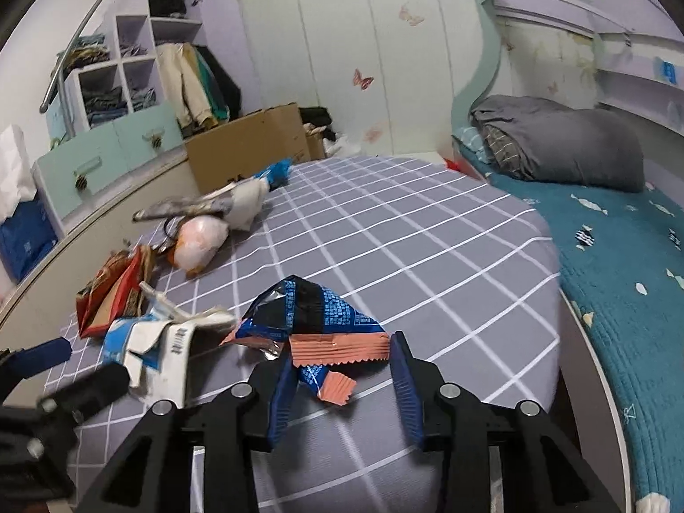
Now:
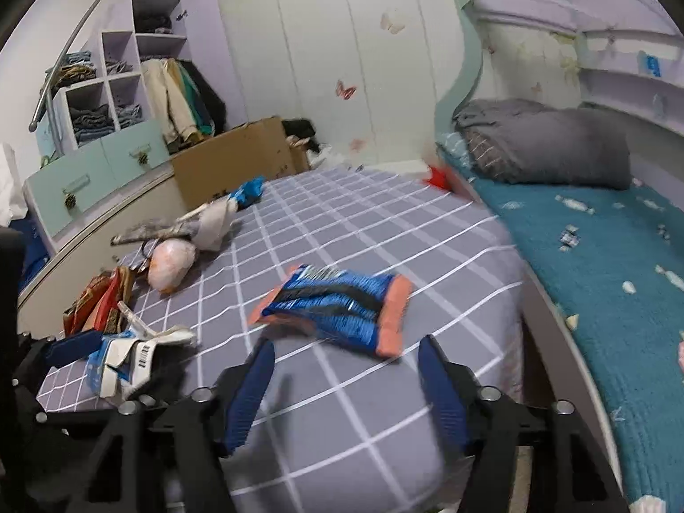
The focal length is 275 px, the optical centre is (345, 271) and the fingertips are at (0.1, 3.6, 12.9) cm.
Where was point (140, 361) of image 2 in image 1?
[173, 346]
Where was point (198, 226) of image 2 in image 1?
[232, 202]
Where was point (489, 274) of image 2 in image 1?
[538, 262]
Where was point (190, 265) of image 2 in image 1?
[220, 244]
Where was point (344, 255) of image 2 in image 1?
[392, 238]
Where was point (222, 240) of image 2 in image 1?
[253, 220]
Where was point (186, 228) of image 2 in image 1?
[219, 204]
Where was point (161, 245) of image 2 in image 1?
[190, 221]
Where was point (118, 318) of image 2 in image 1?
[138, 299]
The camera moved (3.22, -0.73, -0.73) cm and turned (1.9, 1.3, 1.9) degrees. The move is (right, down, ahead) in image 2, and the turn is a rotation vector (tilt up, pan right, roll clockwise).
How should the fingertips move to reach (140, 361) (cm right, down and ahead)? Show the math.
In image 1: (173, 346)
Lens distortion: too large to triangulate
Depth by eye ≈ 12.3 cm
Right of the camera ≈ -12.2 cm
Down from the camera ≈ 5.4 cm
Offset = (right, down, depth) − fingertips = (-12.2, 5.4, 12.3) − (0.1, 3.6, 12.9) = (-12.3, 1.8, -0.6) cm
If I closed now, would that point be between the fingertips? no
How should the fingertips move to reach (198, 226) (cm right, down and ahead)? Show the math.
In image 1: (232, 202)
Lens distortion: too large to triangulate
Depth by eye ≈ 24.2 cm
Right of the camera ≈ -14.6 cm
Down from the camera ≈ -4.5 cm
Offset = (right, down, depth) − fingertips = (-14.6, -4.5, 24.2) − (0.1, 3.6, 12.9) = (-14.7, -8.1, 11.3) cm
If I closed now, would that point be between the fingertips? no
